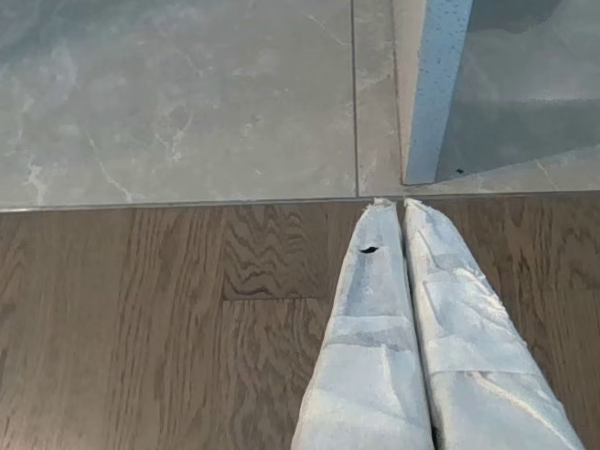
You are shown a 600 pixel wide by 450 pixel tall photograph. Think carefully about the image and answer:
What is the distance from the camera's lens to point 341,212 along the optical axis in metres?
0.771

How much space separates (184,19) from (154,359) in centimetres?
52.1

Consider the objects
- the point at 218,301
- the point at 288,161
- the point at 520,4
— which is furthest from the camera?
the point at 520,4

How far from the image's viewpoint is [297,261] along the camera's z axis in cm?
74.8

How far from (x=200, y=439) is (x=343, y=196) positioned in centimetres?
34.4

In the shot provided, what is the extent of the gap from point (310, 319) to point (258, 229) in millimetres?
139

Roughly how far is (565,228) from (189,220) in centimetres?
48.2

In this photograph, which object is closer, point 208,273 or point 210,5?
point 208,273

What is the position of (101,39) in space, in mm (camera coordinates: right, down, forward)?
(-297, -277, 932)

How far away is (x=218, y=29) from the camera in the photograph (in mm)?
922

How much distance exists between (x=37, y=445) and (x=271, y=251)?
1.132 feet

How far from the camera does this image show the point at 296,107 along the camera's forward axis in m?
0.848

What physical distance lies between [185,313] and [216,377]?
0.089 m

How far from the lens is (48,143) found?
85.8 centimetres

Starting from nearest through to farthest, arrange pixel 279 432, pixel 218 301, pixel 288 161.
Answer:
pixel 279 432
pixel 218 301
pixel 288 161

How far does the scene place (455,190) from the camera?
0.769 meters

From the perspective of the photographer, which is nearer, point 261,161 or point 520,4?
point 261,161

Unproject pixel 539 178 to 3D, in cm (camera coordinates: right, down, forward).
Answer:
(31.5, -6.0, 76.5)

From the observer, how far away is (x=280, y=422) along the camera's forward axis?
0.666 meters

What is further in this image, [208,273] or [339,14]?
[339,14]

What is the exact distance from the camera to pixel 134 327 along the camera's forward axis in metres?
0.730

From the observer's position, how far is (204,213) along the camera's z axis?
0.788m

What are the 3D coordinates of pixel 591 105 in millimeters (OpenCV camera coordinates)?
(405, -166, 805)
